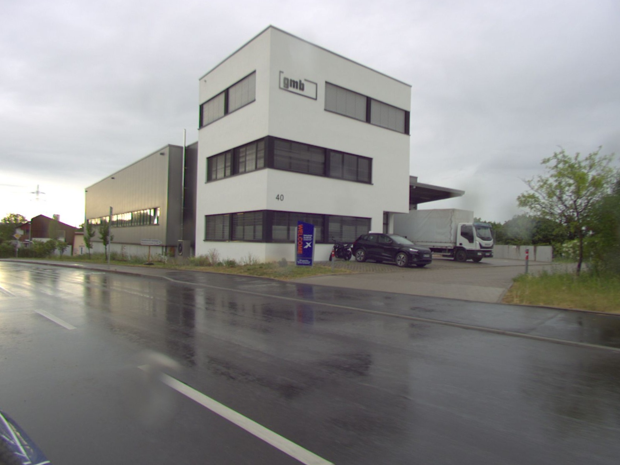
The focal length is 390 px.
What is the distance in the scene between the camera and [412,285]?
12.0m

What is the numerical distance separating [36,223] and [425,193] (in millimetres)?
79974

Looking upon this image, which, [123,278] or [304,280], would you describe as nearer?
[304,280]

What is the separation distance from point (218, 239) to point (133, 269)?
509 cm

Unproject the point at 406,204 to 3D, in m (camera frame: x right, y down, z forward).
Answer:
(6.57, -1.83, 26.74)

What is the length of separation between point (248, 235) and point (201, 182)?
22.9ft

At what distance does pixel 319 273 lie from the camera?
51.3 ft

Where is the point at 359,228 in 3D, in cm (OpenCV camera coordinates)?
(306, -26, 2430)

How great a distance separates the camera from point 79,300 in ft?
34.9

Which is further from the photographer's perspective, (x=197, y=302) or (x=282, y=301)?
(x=197, y=302)

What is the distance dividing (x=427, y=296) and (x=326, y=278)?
211 inches

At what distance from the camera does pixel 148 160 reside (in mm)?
33845

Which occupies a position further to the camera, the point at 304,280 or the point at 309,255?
the point at 309,255

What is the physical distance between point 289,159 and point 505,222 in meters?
36.6

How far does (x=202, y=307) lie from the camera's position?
26.1m

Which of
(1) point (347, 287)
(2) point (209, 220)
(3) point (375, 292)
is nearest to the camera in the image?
(3) point (375, 292)

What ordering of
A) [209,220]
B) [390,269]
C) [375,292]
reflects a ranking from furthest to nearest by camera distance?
[209,220]
[390,269]
[375,292]

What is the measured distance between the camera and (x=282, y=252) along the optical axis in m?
20.6

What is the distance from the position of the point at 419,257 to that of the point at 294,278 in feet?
23.6

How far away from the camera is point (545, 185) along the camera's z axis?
10735 millimetres

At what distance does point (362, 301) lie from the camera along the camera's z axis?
79.0ft

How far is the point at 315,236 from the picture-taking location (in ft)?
56.7

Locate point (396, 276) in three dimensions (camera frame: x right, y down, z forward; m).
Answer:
(3.36, 1.64, 15.19)
